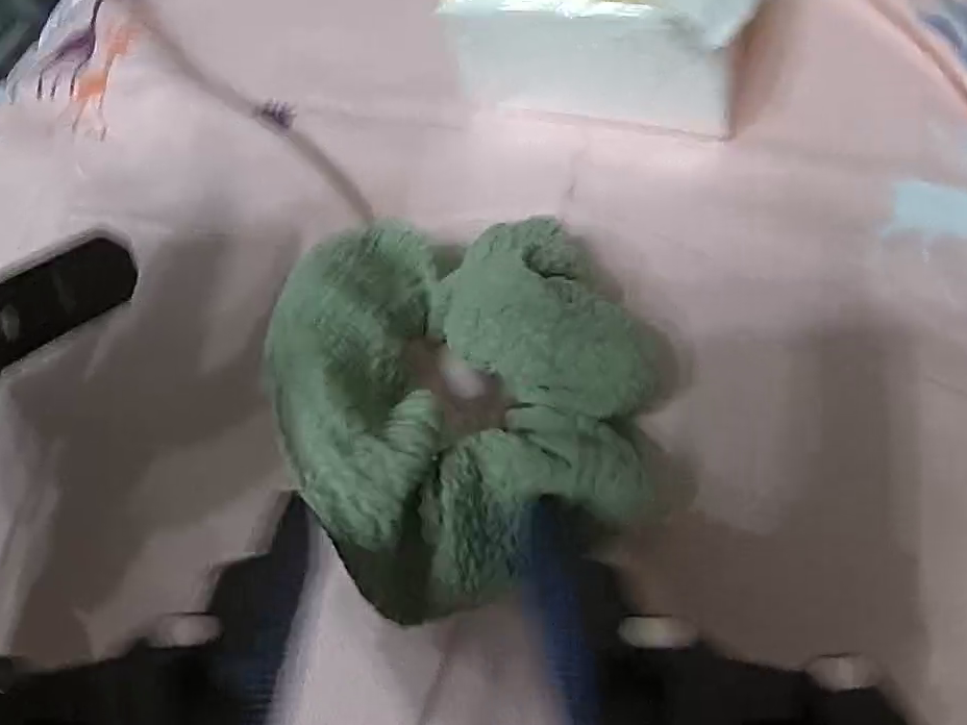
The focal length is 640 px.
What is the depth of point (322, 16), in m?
0.259
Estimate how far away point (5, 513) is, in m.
0.185
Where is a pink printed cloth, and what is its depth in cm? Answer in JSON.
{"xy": [245, 84], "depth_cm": 25.0}
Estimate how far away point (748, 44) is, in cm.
19.1
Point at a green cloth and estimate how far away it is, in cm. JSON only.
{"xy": [419, 503], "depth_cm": 12.9}
